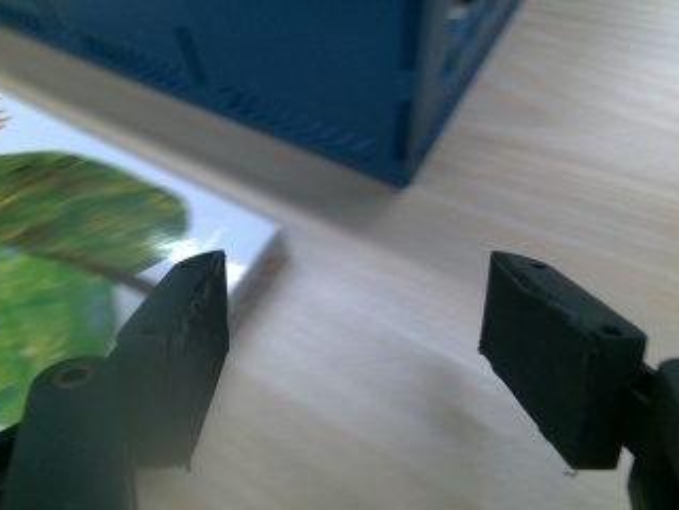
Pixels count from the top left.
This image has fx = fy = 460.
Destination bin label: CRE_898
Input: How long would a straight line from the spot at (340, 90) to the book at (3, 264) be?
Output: Approximately 12.4 centimeters.
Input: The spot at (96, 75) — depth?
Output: It's about 20.1 centimeters away.
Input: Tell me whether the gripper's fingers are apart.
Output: Yes, there is a wide gap between the two fingers.
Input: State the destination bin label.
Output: CRE_898
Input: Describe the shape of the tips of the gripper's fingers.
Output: The fingertips are blocky and angular, with flat faces.
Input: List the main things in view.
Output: Blue plastic container, book-like item, gripper fingers, pale wood-grain surface
